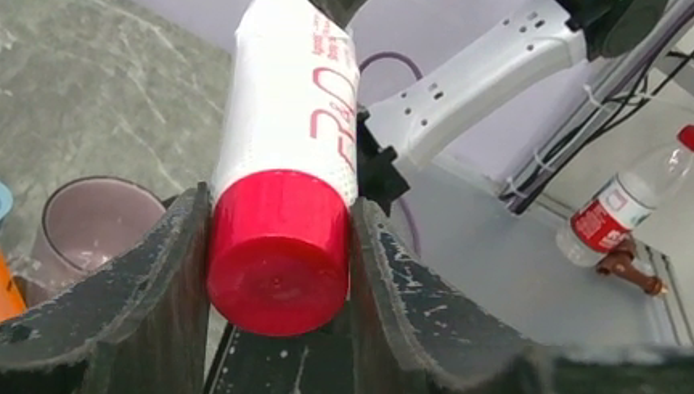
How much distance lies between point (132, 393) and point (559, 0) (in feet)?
1.898

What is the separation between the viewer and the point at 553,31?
0.573 meters

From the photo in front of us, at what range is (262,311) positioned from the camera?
132 mm

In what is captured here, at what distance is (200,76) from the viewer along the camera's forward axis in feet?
2.676

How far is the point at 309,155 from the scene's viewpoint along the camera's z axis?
0.138m

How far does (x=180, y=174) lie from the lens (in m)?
0.689

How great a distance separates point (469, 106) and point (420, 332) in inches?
21.16

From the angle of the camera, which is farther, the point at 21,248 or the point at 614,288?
the point at 614,288

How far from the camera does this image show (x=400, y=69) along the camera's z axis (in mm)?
894

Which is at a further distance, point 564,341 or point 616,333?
point 616,333

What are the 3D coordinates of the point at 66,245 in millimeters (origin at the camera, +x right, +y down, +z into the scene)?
(-206, 35, 504)

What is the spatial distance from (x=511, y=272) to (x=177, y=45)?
1.606 feet

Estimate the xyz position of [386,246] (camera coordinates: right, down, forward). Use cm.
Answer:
(0.6, 0.8, 11.3)

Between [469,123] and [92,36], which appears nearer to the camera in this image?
[469,123]

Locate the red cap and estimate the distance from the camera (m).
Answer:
[280, 254], 0.123 m

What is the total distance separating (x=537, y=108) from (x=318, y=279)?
0.825 metres

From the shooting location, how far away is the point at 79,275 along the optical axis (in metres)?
0.423

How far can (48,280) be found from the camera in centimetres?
41.5
